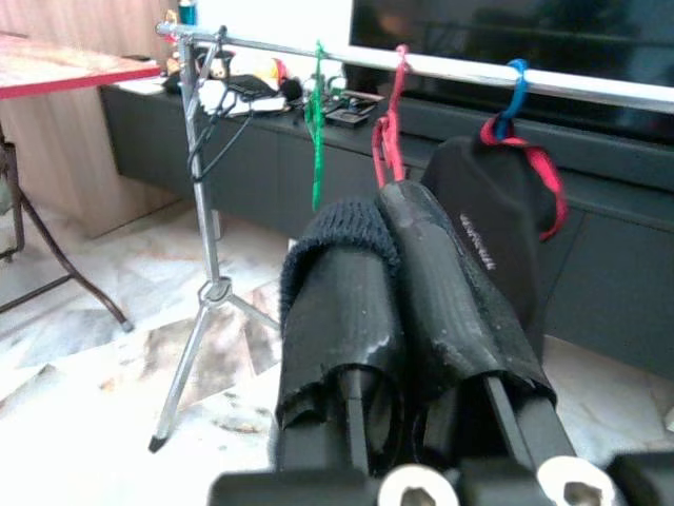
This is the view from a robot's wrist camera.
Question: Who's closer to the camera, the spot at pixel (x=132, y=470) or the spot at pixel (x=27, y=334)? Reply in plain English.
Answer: The spot at pixel (x=132, y=470) is the nearer one.

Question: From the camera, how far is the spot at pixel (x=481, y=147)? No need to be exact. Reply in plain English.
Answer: Its depth is about 458 millimeters.

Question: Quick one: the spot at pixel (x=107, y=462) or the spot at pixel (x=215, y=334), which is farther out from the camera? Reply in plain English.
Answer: The spot at pixel (x=215, y=334) is further away.

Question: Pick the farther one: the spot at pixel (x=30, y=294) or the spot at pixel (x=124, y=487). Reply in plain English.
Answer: My answer is the spot at pixel (x=30, y=294).

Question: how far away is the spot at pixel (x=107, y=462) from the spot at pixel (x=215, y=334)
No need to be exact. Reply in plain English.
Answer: I get 401 millimeters.

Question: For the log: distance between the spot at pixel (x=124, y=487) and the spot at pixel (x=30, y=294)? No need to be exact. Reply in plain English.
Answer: It comes to 594 millimeters.

